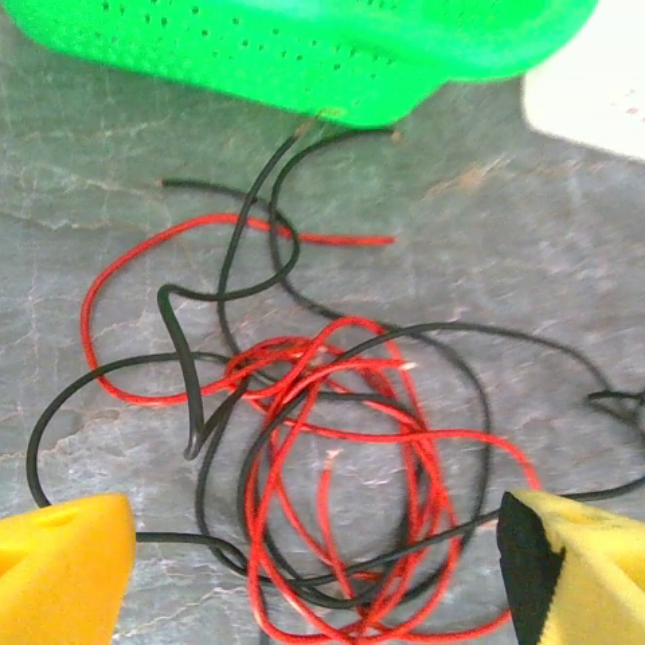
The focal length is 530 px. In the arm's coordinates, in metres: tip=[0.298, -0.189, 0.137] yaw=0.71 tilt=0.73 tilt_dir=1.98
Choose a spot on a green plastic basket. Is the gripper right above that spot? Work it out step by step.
Green plastic basket: at (351, 61)
Going straight down, the gripper lands at: (230, 483)
Offset right in the image ≈ 0.034 m
Offset up in the image ≈ 0.154 m
Image right, in the arm's axes = (cos(yaw), sin(yaw)) = (cos(0.71), sin(0.71)) = (0.758, 0.652)
Image up, in the arm's axes = (-sin(yaw), cos(yaw)) = (-0.652, 0.758)
Move = offset right × image right + offset up × image up = 0.034 × (0.758, 0.652) + 0.154 × (-0.652, 0.758) = (-0.075, 0.139) m
New position = tip + move = (0.298, -0.189) + (-0.075, 0.139) = (0.223, -0.050) m
Distance to move = √((-0.075)² + 0.139²) = 0.158 m
Lined up (within 0.02 m)? 0.158 ≥ 0.02, so no
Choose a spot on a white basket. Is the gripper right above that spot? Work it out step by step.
White basket: at (640, 88)
Going straight down, the gripper lands at: (230, 483)
Offset right in the image ≈ 0.159 m
Offset up in the image ≈ 0.157 m
Image right, in the arm's axes = (cos(yaw), sin(yaw)) = (cos(0.71), sin(0.71)) = (0.758, 0.652)
Image up, in the arm's axes = (-sin(yaw), cos(yaw)) = (-0.652, 0.758)
Move = offset right × image right + offset up × image up = 0.159 × (0.758, 0.652) + 0.157 × (-0.652, 0.758) = (0.018, 0.223) m
New position = tip + move = (0.298, -0.189) + (0.018, 0.223) = (0.316, 0.034) m
Distance to move = √(0.018² + 0.223²) = 0.224 m
Lined up (within 0.02 m)? 0.224 ≥ 0.02, so no
